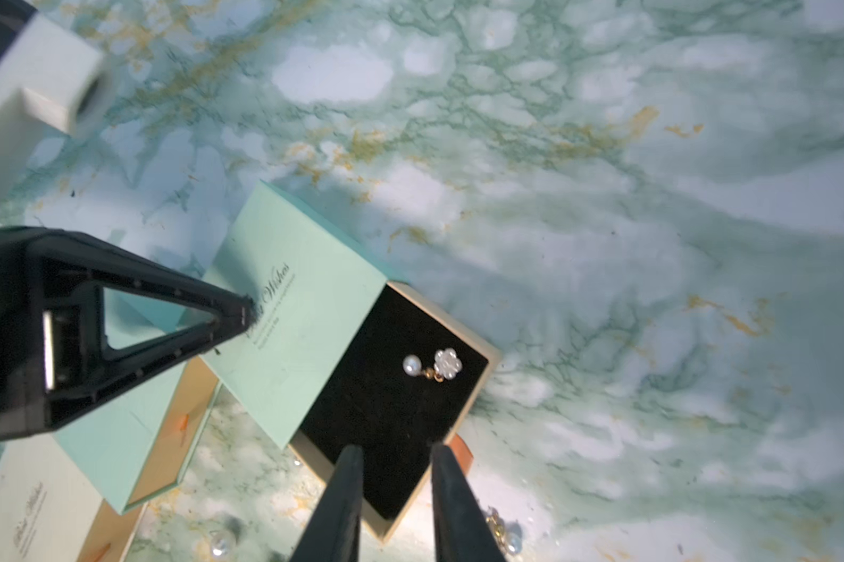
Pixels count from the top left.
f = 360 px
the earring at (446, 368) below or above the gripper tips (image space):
Above
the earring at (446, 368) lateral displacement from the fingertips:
Right 2.5 cm
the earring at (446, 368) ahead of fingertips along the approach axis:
5.4 cm
